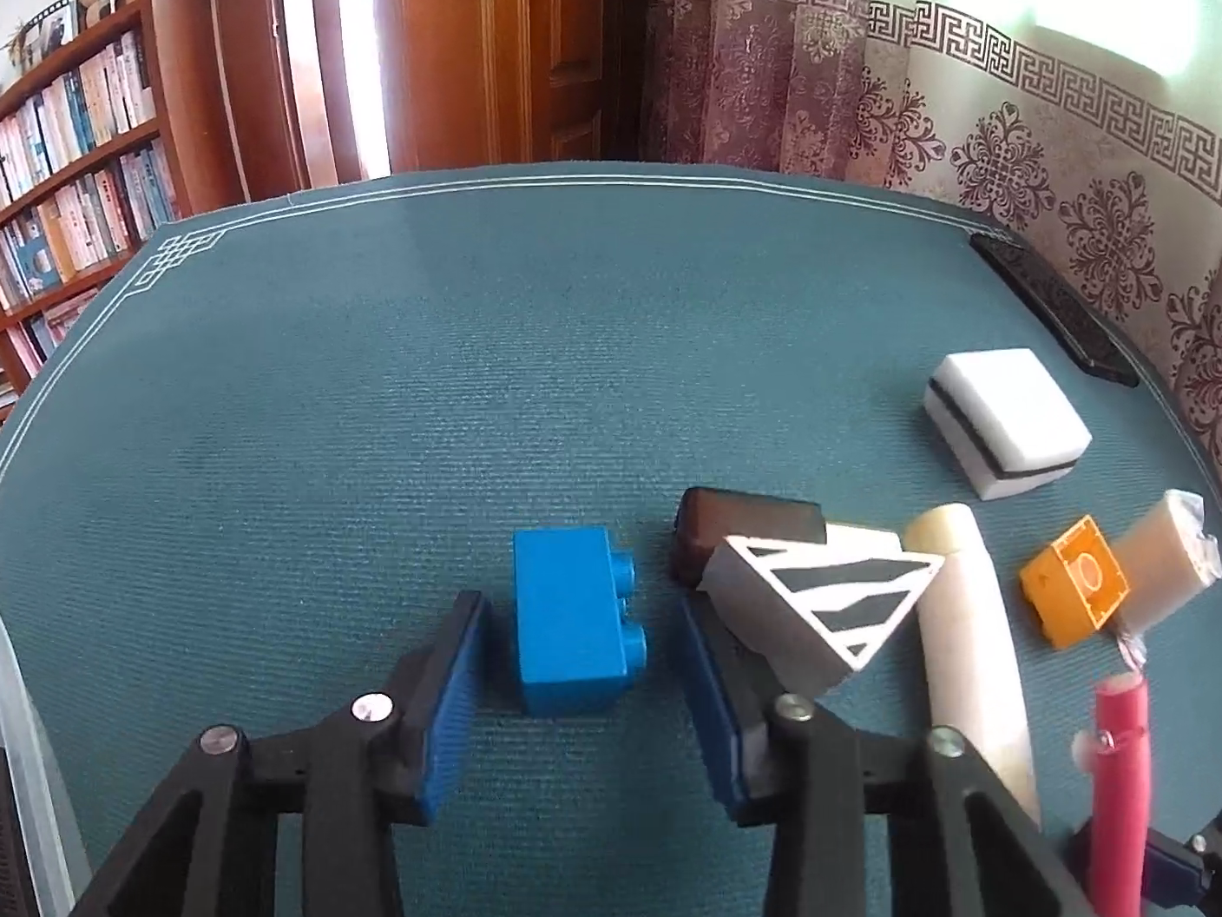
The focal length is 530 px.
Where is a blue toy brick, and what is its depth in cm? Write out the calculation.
Position in the image: (580, 650)
Edge pixels: (516, 623), (625, 619)
Size in the image = √((625 − 516)² + (623 − 619)²) = 109 px
Real size ≈ 2.0 cm
Depth = focal length × real size ÷ size in the image = 530 × 2.0 ÷ 109 = 9.7 cm
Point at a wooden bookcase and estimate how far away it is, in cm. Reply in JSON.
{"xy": [203, 156], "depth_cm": 68.7}
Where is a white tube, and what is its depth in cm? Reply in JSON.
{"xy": [970, 655], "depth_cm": 9.8}
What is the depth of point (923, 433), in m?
0.17
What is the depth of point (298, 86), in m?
0.79
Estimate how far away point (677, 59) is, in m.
0.53
